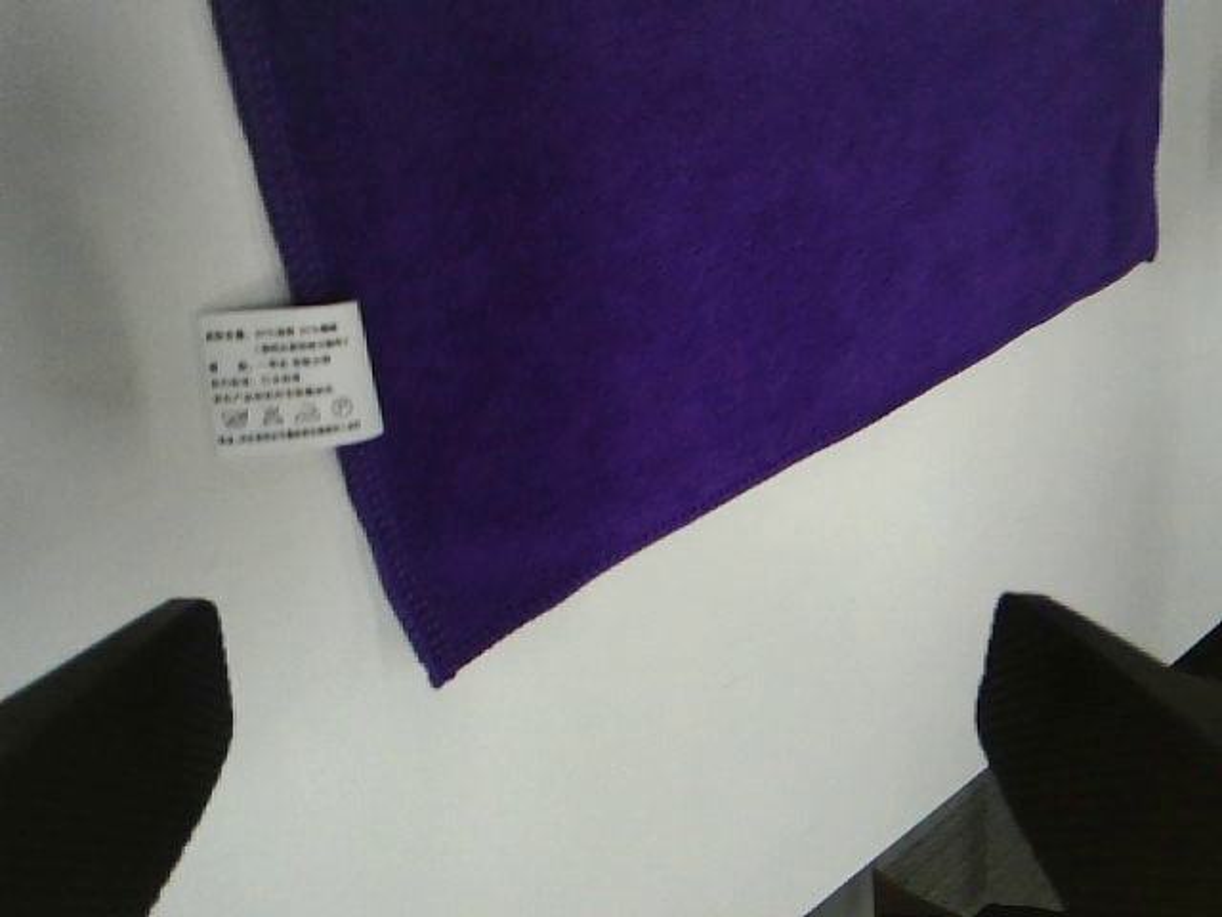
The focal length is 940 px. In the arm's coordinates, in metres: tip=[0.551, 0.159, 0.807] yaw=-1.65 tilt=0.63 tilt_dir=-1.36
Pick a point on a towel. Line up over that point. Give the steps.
Towel: at (655, 247)
Where the gripper would land: (372, 513)
Error right in the image ≈ 0.071 m
Error up in the image ≈ 0.051 m
Image right, in the arm's axes = (cos(yaw), sin(yaw)) = (cos(-1.65), sin(-1.65)) = (-0.079, -0.997)
Image up, in the arm's axes = (-sin(yaw), cos(yaw)) = (0.997, -0.079)
Move = error right × image right + error up × image up = 0.071 × (-0.079, -0.997) + 0.051 × (0.997, -0.079) = (0.045, -0.075) m
New position = tip + move = (0.551, 0.159) + (0.045, -0.075) = (0.596, 0.084) m
Distance to move = √(0.045² + (-0.075)²) = 0.087 m
Lined up before the move (within 0.02 m)? 0.087 ≥ 0.02, so no
